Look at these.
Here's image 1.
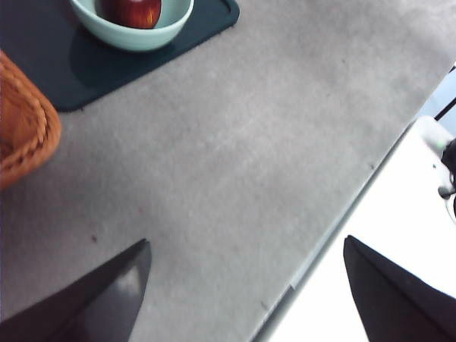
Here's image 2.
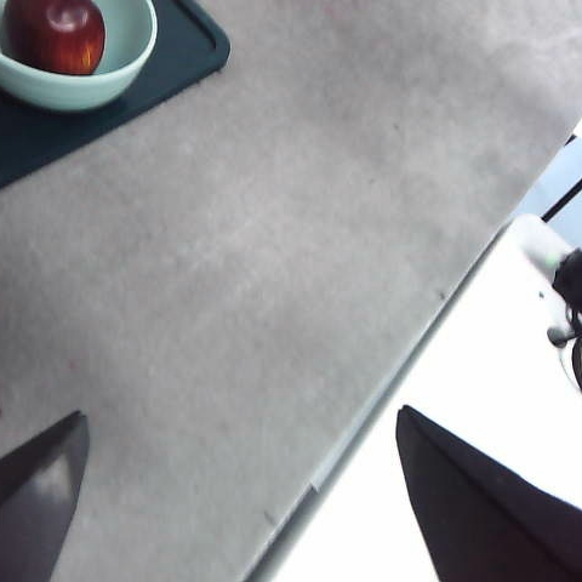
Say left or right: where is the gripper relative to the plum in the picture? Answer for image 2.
Right.
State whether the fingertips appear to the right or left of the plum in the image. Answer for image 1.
Right.
